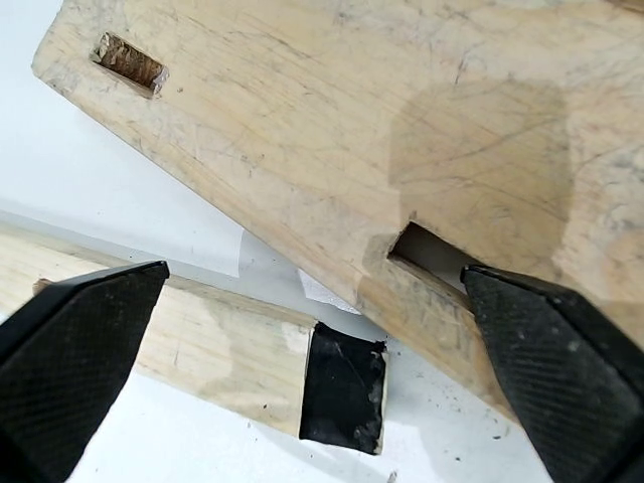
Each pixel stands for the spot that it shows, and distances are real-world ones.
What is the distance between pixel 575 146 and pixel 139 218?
16.1 centimetres

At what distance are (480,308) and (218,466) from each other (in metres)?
0.12

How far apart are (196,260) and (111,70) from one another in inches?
3.30

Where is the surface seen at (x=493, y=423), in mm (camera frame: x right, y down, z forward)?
(59, 58, 106)

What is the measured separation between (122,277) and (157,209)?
0.220ft

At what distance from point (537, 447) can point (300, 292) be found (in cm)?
8.6

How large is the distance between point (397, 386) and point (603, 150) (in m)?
0.10

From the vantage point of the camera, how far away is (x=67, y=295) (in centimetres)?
6.4

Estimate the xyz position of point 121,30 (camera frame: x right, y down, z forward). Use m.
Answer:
(-0.077, -0.087, 0.115)

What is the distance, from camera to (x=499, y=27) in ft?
0.31

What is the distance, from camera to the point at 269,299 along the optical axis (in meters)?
0.13

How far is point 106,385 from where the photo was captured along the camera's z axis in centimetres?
7.3

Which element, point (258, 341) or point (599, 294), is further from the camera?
point (258, 341)

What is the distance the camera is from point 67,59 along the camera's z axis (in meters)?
0.12

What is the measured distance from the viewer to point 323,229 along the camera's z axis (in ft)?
0.32

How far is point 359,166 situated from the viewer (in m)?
0.10

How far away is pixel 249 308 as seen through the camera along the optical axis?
0.12m

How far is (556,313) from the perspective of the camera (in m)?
0.06

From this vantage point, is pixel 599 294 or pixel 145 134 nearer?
pixel 599 294

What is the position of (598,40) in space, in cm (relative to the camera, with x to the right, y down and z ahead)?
(8.2, -6.4, 8.8)

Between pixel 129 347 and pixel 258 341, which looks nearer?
pixel 129 347
